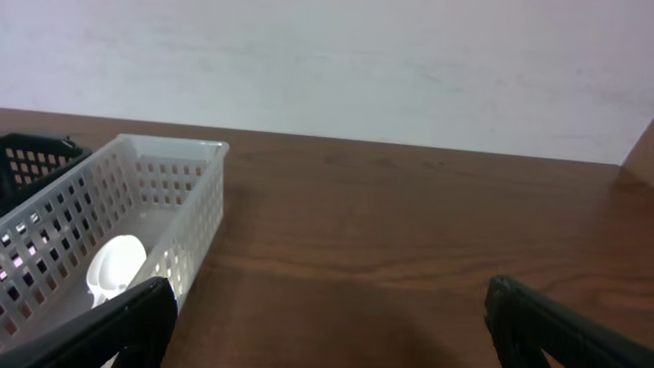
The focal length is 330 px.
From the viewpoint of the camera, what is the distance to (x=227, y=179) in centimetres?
47.7

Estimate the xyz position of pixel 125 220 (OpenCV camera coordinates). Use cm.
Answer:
(-22.6, 4.3, 37.5)

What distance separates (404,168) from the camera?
55.0 centimetres

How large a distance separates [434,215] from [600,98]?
402mm

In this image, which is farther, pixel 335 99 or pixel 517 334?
pixel 335 99

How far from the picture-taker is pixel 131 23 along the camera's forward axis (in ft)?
1.76

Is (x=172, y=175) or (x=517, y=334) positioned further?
(x=172, y=175)

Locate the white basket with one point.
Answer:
[194, 221]

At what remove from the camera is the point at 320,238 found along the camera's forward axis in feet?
1.25

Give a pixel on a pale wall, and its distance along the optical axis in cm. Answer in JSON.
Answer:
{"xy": [410, 71], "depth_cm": 55.9}

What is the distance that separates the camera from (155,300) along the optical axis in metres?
0.09

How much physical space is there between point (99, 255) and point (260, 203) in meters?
0.18

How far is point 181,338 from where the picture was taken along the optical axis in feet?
0.87

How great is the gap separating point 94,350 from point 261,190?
1.301 feet

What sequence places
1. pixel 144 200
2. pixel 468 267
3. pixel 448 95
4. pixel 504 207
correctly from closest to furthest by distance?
1. pixel 468 267
2. pixel 144 200
3. pixel 504 207
4. pixel 448 95

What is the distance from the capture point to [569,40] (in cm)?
52.3

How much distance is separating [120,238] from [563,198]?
595 mm

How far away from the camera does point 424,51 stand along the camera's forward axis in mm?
542

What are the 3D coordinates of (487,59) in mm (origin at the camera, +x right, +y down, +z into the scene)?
(271, -203, 544)

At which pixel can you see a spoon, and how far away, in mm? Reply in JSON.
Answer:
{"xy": [113, 263], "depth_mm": 301}
